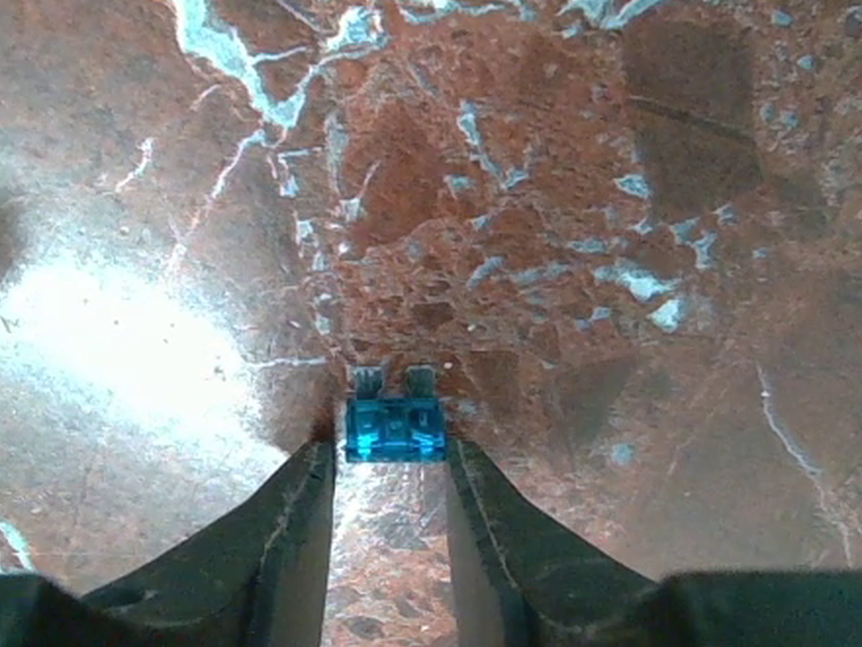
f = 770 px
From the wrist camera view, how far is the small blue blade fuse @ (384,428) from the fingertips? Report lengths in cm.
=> 1.1 cm
